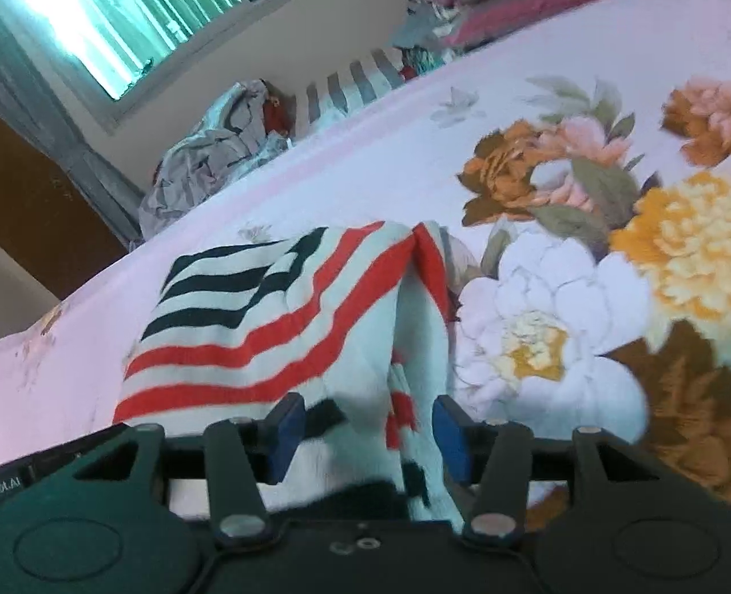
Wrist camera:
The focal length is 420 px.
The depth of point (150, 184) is 179.0cm.
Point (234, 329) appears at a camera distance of 24.6cm.
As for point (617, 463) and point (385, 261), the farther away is point (385, 261).
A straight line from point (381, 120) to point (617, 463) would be 41.5cm long.
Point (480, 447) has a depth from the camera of 8.9cm.
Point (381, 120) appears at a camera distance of 42.0cm.
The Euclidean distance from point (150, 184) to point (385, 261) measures 195.8cm.
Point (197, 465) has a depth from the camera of 8.3cm.
